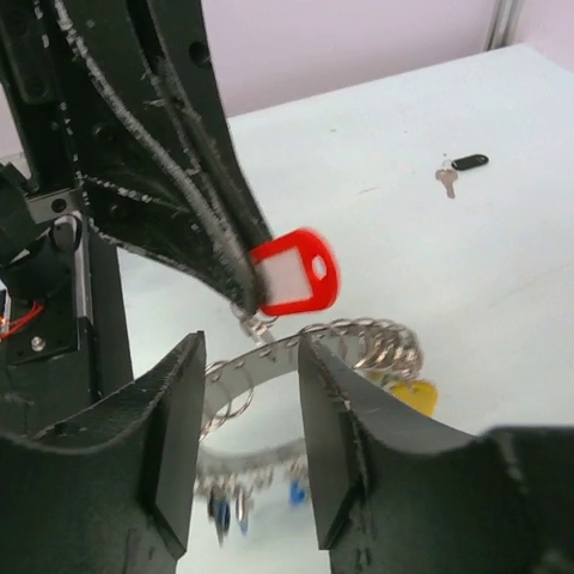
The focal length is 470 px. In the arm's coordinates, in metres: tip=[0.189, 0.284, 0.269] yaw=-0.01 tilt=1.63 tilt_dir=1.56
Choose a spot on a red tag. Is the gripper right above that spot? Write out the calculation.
Red tag: at (295, 263)
Going straight down, the gripper lands at: (292, 551)
Offset right in the picture ≈ 0.016 m
Offset up in the picture ≈ 0.001 m
Picture right, in the arm's axes = (cos(yaw), sin(yaw)) = (cos(-0.01), sin(-0.01)) = (1.000, -0.010)
Picture up, in the arm's axes = (-sin(yaw), cos(yaw)) = (0.010, 1.000)
Move = offset right · picture right + offset up · picture up = 0.016 · (1.000, -0.010) + 0.001 · (0.010, 1.000) = (0.016, 0.001) m
New position = tip + move = (0.189, 0.284) + (0.016, 0.001) = (0.205, 0.285) m
Length of the move = √(0.016² + 0.001²) = 0.016 m
Lined up (within 0.02 m)? 0.016 < 0.02, so yes
